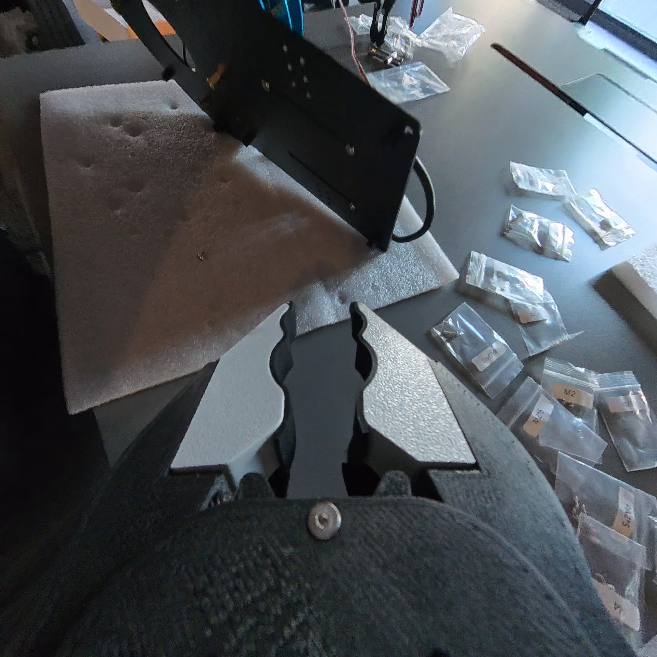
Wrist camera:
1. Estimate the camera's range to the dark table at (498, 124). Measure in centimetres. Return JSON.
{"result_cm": 32.0}
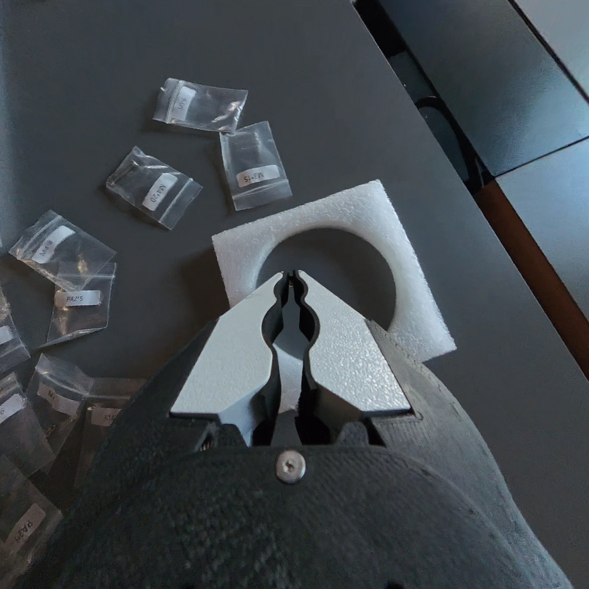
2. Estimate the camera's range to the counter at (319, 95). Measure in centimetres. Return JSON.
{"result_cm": 19.0}
